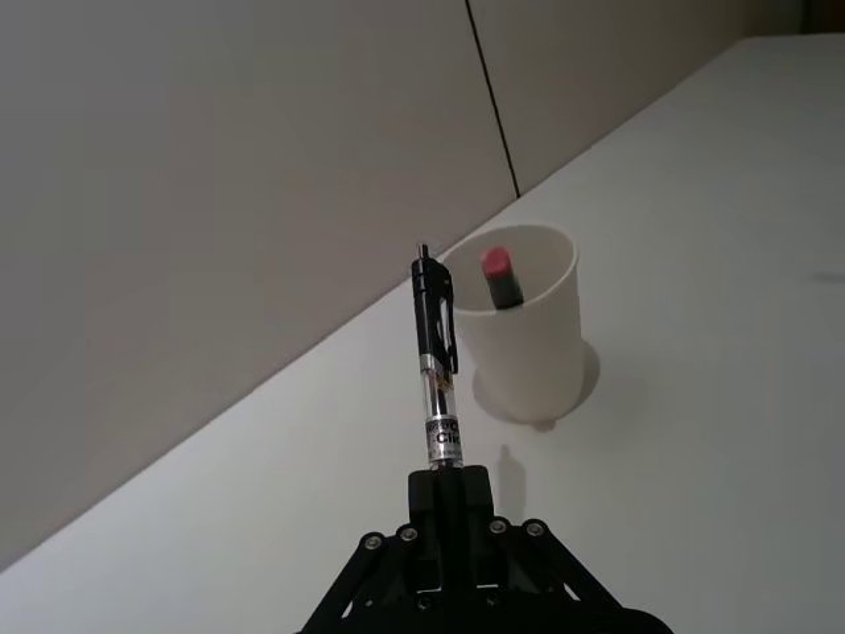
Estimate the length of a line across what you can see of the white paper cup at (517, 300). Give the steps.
Real size ≈ 12.2 cm
Edge pixels: (505, 227), (538, 421)
Size in pixels = sqrt((538 - 505)^2 + (421 - 227)^2) = 197 px
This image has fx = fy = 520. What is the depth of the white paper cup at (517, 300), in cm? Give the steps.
Depth = focal length * real size / size in pixels = 520 * 12.2 / 197 = 32.2 cm
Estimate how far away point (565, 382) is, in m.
0.32
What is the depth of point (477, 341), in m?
0.30
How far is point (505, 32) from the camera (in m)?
0.49
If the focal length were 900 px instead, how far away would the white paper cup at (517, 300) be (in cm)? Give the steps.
Depth = focal length * real size / size in pixels = 900 * 12.2 / 197 = 55.7 cm
